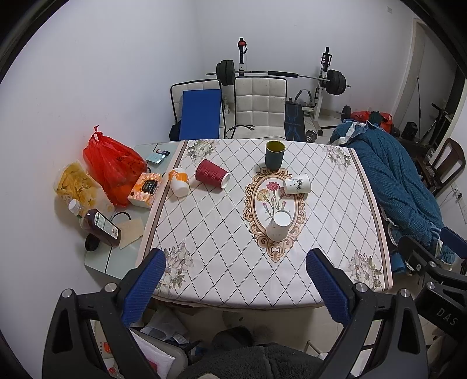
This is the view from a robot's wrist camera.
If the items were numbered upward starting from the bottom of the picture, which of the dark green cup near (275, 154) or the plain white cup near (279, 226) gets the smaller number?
the plain white cup
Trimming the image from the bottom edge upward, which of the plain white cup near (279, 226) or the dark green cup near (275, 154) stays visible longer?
the dark green cup
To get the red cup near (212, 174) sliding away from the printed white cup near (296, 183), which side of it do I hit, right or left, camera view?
right
